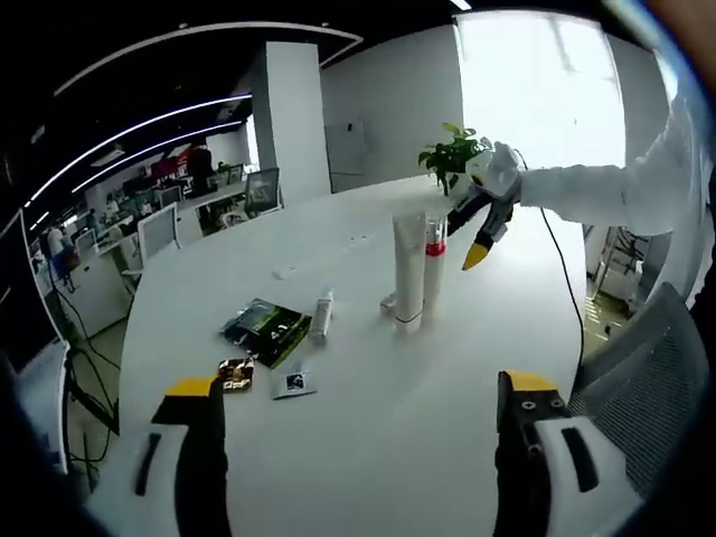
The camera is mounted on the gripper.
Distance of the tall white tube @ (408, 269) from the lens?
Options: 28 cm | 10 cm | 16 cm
28 cm

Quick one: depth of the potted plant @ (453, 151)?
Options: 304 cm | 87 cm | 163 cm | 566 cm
87 cm

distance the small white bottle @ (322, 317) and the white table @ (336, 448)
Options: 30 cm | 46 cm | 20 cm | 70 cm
20 cm

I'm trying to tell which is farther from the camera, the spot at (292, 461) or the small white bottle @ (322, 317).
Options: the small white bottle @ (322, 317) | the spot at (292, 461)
the small white bottle @ (322, 317)

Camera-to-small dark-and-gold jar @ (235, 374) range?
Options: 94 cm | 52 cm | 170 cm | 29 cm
29 cm

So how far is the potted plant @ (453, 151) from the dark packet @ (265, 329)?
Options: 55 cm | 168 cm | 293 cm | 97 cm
97 cm

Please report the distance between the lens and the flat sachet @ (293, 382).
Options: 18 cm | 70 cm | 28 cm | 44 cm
28 cm

